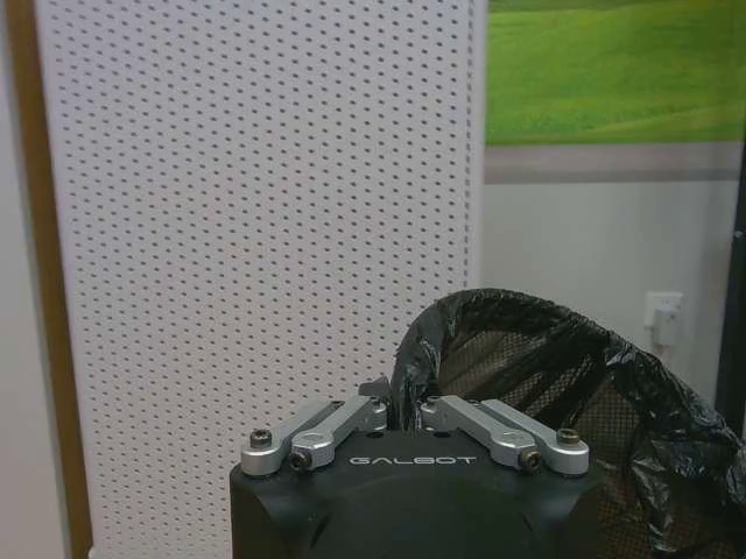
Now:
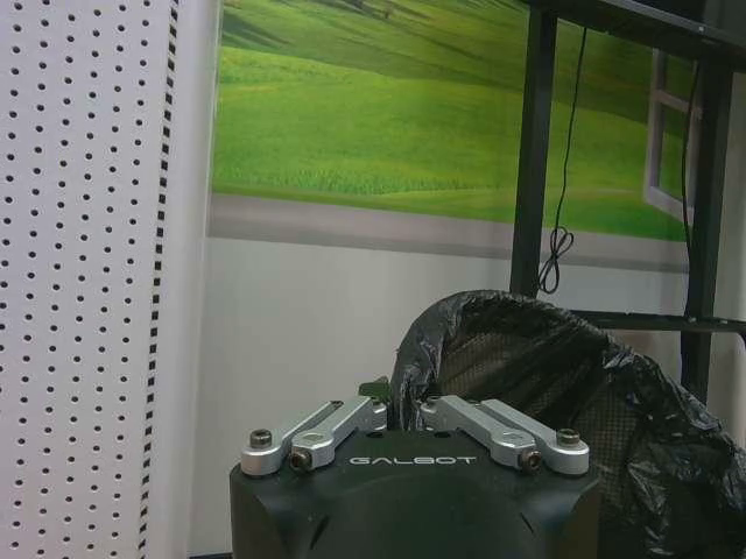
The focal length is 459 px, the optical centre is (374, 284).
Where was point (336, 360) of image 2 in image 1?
[550, 284]
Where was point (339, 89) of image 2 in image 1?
[548, 34]
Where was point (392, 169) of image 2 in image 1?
[601, 103]
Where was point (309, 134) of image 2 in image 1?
[521, 83]
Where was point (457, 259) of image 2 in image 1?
[672, 184]
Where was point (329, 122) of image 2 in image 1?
[539, 68]
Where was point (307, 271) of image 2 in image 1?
[523, 208]
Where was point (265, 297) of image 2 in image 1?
[487, 232]
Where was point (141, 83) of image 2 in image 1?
[452, 79]
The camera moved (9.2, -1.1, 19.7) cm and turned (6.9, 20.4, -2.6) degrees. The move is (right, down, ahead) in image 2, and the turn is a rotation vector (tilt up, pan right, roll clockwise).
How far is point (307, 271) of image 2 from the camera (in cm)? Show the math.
Same point in image 1: (523, 208)
Lens distortion: small
With the camera's turn undone = (523, 208) rotated by (-6.9, -20.4, 2.6) degrees = (356, 270)
Disparity in x = 356 − 307 = 49 px
Pixels from centre = 356 − 374 = -18 px
Depth = (focal length × move right − pixels from centre × move ahead) ÷ disparity = (459 × 9.2 − (-18) × 19.7) ÷ 49 = (4222.8 − (-354.6)) ÷ 49 = 4577.4 ÷ 49 = 93.4 cm
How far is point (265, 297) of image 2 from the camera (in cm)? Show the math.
Same point in image 1: (487, 232)
Lens distortion: small
With the camera's turn undone = (487, 232) rotated by (-6.9, -20.4, 2.6) degrees = (322, 290)
Disparity in x = 322 − 265 = 57 px
Pixels from centre = 322 − 374 = -52 px
Depth = (focal length × move right − pixels from centre × move ahead) ÷ disparity = (459 × 9.2 − (-52) × 19.7) ÷ 57 = (4222.8 − (-1024.4)) ÷ 57 = 5247.2 ÷ 57 = 92.1 cm
